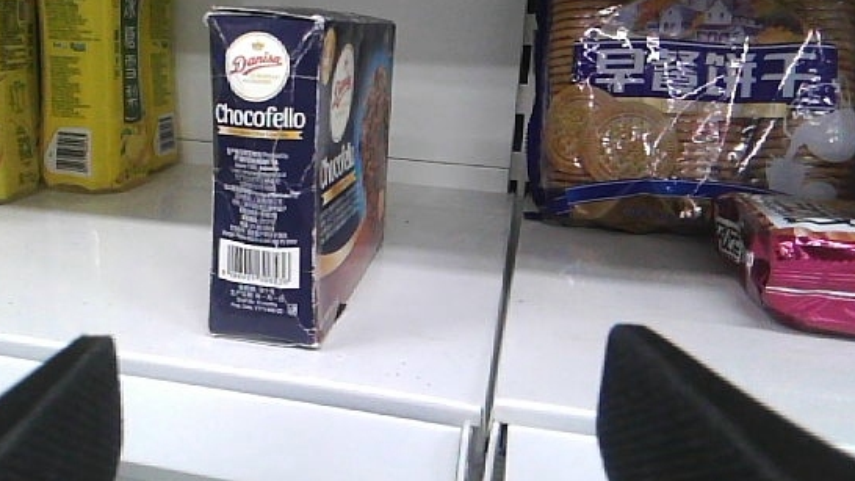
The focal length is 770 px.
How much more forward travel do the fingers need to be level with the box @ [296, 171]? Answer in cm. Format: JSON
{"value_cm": 15.4}
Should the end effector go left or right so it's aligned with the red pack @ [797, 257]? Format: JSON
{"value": "right"}
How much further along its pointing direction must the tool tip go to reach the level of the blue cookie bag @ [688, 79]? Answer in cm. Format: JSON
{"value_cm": 33.4}
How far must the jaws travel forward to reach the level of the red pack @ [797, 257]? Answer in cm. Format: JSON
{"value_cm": 16.9}
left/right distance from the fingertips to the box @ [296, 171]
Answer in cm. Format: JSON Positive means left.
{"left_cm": 2.0}
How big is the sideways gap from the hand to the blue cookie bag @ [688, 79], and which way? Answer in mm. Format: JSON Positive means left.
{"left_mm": -191}
